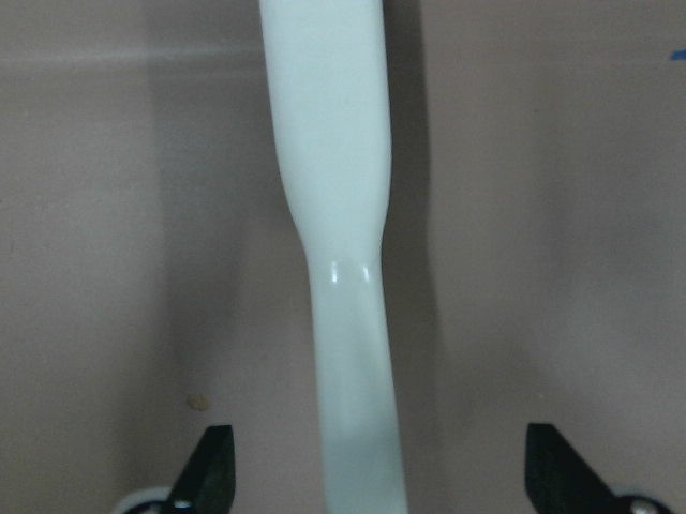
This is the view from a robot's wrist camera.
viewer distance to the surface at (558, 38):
0.210 m
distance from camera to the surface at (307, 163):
0.161 m
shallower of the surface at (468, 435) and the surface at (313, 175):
the surface at (313, 175)
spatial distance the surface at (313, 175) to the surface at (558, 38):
0.131 m
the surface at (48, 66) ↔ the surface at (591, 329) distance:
0.262 m
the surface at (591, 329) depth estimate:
0.218 m
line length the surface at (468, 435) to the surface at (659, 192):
0.134 m
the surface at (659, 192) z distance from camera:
0.214 m
